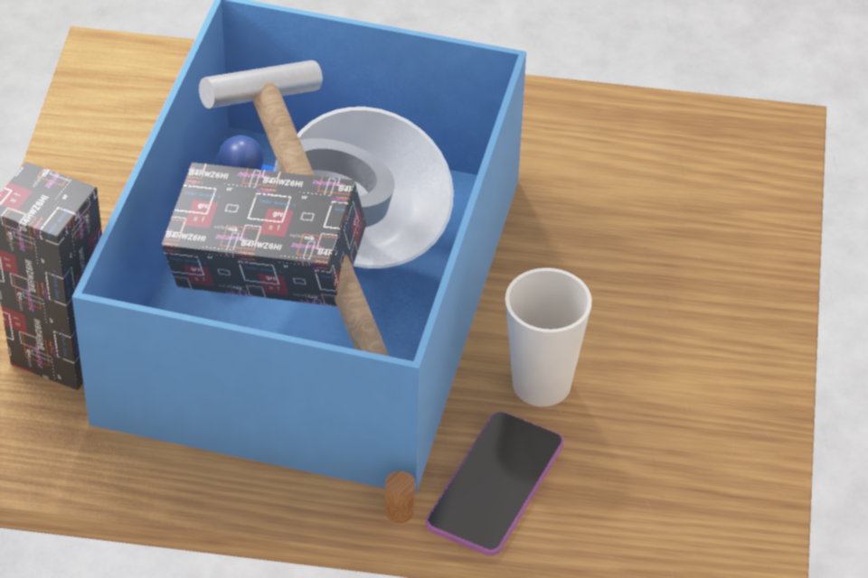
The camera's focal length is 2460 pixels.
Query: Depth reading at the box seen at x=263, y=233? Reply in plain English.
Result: I'd estimate 2.09m.
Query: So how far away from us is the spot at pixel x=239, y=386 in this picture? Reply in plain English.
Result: That's 2.10m.
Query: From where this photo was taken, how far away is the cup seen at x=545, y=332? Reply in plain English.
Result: Its depth is about 2.12m.
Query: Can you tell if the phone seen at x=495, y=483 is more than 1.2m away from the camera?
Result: yes
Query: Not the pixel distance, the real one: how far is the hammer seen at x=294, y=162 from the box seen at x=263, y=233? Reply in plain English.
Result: Just about 0.08m.
